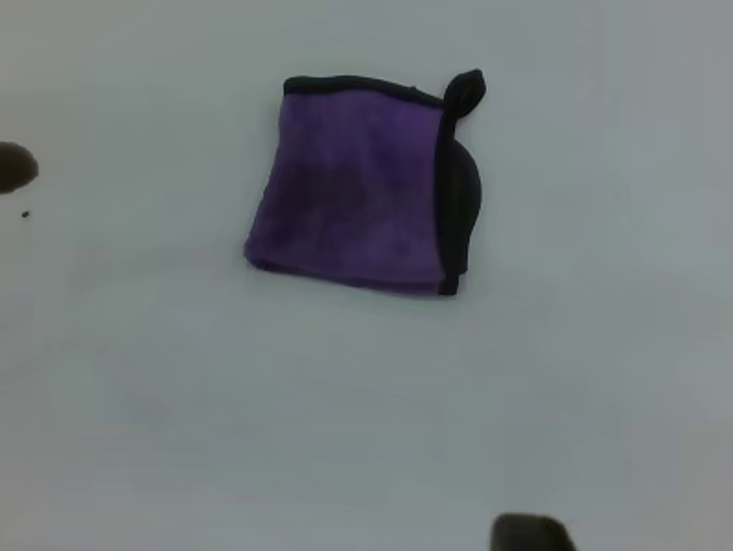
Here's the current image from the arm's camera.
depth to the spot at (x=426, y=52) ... 64.0cm
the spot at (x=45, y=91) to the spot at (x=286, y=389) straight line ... 23.0cm
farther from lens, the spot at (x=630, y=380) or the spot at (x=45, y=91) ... the spot at (x=45, y=91)
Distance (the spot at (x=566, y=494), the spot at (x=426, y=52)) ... 26.9cm
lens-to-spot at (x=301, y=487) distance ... 49.8cm
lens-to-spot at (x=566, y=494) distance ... 50.0cm
